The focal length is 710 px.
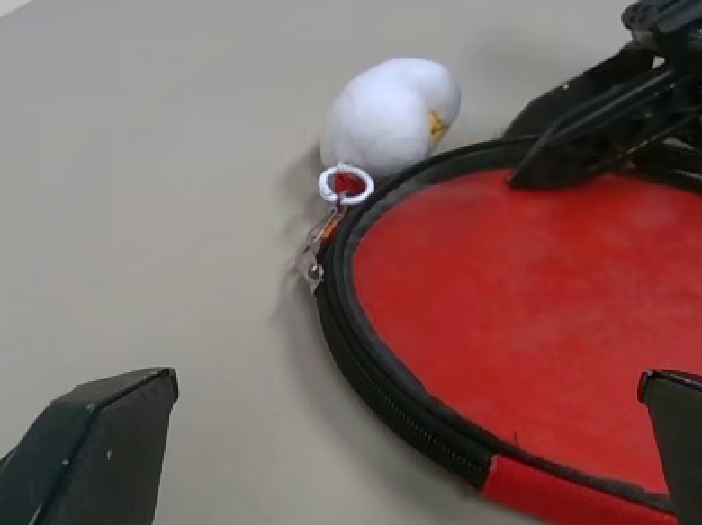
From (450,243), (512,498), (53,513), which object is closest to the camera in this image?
(53,513)

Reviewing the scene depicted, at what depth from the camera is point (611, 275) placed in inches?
9.61

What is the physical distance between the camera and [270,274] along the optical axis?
0.263 meters

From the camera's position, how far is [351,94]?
11.27 inches

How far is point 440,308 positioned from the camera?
22.9 cm

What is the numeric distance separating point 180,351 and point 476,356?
9.6 centimetres

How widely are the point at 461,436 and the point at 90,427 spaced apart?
132 mm

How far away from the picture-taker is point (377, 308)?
226mm

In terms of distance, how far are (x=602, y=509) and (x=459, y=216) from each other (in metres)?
0.124

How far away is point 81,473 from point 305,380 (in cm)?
15.8

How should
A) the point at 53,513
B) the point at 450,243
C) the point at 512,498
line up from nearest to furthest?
the point at 53,513
the point at 512,498
the point at 450,243

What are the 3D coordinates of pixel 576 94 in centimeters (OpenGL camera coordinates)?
(9.1, 6.7, -29.2)

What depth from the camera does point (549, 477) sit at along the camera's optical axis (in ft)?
0.577

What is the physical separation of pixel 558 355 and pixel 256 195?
0.472 feet

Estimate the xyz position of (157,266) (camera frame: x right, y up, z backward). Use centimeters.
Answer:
(-7.2, -0.2, -26.6)

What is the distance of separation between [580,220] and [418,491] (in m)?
0.126

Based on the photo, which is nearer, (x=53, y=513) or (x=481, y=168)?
(x=53, y=513)

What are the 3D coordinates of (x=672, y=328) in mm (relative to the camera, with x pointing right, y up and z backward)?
(104, -21, -228)

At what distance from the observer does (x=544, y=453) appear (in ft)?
0.604

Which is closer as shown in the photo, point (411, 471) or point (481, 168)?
point (411, 471)

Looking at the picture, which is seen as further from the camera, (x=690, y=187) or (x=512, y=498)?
(x=690, y=187)

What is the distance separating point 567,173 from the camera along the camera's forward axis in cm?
27.3

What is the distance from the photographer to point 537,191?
276mm
